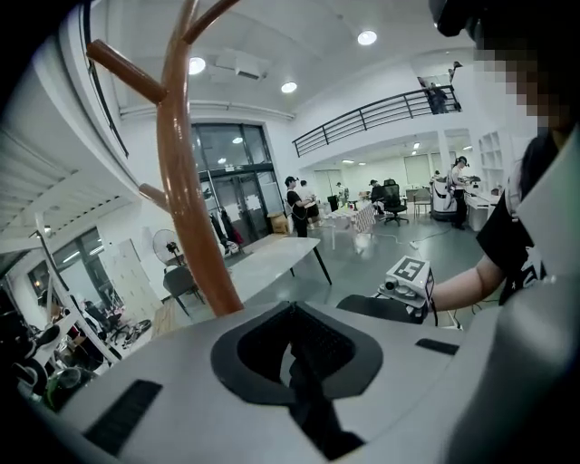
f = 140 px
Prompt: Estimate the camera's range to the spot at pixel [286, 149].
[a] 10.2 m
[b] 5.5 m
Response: b

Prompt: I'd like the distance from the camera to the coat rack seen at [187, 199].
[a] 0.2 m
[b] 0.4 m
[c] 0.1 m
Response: c

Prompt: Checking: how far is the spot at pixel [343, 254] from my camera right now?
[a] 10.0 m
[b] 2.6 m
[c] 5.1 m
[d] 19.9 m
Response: b

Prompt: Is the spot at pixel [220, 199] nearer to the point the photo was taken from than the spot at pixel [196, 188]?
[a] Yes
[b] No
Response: b

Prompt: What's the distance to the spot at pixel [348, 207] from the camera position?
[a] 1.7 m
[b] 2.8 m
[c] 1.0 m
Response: b

